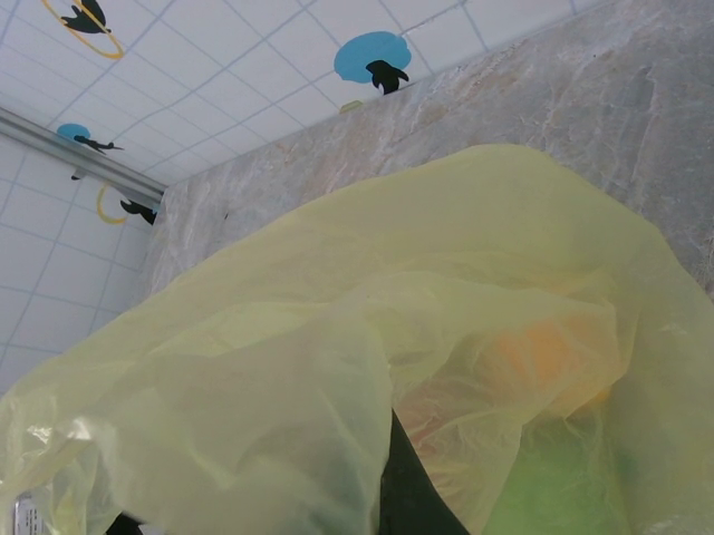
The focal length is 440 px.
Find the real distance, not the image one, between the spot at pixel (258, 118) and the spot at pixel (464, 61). 29.3cm
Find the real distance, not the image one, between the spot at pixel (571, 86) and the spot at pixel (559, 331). 19.7cm
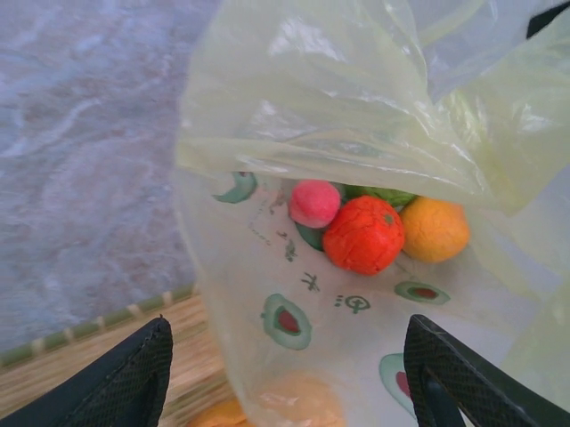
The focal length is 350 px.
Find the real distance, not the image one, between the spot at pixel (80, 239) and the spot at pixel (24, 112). 11.7cm
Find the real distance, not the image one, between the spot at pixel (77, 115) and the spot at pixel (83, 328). 17.5cm
